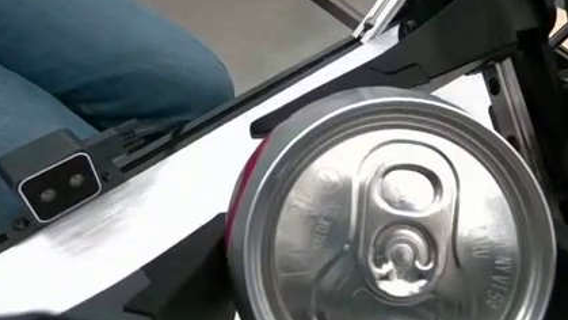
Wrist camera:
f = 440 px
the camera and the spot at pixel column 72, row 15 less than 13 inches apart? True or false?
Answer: False
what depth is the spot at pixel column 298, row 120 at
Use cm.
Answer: 8.3 centimeters
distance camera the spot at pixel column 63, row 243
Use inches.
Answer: 11.6 inches
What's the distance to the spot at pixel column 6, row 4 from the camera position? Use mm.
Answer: 493 millimeters
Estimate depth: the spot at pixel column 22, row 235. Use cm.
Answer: 29.5 centimeters
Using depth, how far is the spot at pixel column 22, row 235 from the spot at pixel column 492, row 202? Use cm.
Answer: 30.1 centimeters
